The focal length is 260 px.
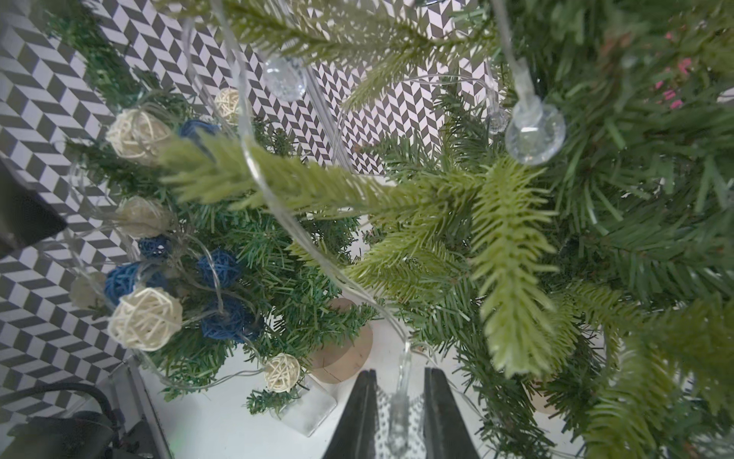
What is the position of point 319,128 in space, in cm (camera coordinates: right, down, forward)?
(-18.1, -32.5, 84.7)

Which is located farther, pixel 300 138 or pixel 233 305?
pixel 300 138

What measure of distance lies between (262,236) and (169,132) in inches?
3.25

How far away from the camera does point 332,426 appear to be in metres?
0.317

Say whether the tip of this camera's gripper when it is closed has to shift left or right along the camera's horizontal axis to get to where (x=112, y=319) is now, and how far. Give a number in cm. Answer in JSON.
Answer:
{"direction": "left", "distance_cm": 12.7}

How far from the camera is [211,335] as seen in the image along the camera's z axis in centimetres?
18.1

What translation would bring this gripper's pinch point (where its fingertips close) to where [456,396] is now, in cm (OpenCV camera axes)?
(9.1, 12.8, 21.0)

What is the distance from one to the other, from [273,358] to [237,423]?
0.240 meters

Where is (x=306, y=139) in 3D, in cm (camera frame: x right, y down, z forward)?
(-22.1, -28.5, 82.7)

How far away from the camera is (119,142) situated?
0.148 meters

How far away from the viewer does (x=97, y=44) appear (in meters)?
0.160

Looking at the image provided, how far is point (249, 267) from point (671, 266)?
234 millimetres

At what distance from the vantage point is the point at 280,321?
227mm

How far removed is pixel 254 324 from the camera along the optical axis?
20.6 centimetres

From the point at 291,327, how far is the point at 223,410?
0.268 m

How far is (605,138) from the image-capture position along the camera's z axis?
0.080m

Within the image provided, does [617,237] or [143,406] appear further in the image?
[143,406]

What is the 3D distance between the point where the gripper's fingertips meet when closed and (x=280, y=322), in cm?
16.0

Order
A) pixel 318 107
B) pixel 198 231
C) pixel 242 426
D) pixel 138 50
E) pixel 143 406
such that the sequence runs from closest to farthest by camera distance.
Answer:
1. pixel 198 231
2. pixel 242 426
3. pixel 143 406
4. pixel 138 50
5. pixel 318 107

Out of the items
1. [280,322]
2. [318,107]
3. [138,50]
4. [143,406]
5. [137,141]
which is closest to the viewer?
[137,141]

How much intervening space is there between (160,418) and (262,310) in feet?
1.171

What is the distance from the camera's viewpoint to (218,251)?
18.8cm

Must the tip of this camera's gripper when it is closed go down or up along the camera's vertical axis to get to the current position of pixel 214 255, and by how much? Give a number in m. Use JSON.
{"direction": "up", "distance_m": 0.037}

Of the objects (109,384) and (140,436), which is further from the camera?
(109,384)

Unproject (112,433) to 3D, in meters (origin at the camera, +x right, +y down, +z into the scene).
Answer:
(-0.367, 0.259, 0.358)

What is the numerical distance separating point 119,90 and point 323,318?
215 millimetres

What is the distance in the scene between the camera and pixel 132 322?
119 millimetres
